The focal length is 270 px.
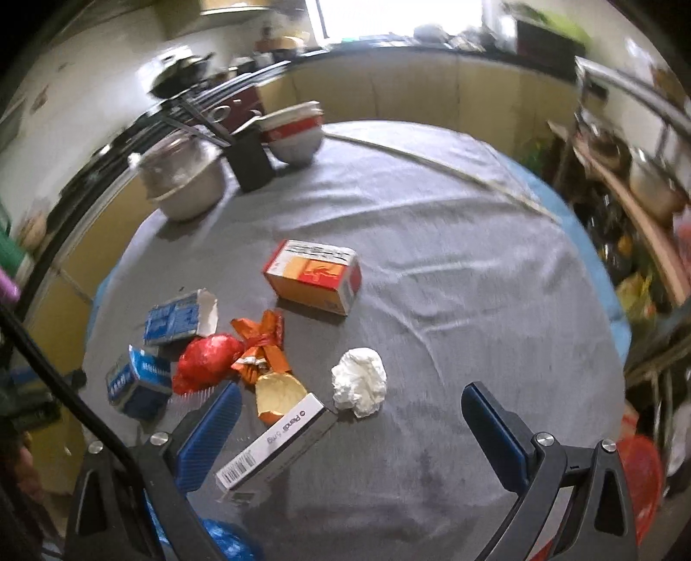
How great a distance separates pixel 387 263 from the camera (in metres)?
0.287

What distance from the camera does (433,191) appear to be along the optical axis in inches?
13.59

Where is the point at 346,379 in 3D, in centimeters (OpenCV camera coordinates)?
(-0.3, 5.6, 19.2)

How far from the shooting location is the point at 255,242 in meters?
0.344

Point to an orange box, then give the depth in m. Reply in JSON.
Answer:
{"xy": [313, 276], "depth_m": 0.233}

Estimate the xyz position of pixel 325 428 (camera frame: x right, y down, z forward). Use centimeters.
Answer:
(-2.0, 10.0, 19.8)

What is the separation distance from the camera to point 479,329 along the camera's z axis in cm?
23.0

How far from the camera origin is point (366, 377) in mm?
197

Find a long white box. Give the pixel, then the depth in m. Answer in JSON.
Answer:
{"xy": [276, 442], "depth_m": 0.161}

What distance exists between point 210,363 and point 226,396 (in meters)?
0.124

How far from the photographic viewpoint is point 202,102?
594 millimetres

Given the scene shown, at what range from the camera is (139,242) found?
0.429 meters

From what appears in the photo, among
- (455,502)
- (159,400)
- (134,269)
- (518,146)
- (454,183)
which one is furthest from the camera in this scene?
(518,146)

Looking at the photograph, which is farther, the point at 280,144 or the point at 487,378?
the point at 280,144

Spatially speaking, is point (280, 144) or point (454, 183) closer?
point (454, 183)

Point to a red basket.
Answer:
(639, 471)

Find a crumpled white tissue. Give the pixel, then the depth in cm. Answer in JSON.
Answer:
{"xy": [360, 382], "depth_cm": 19.5}

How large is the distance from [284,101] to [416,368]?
56.18 inches

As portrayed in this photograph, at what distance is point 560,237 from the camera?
0.259 metres

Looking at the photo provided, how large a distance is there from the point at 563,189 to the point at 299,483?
3.751 feet

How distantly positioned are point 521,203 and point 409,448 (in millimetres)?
355
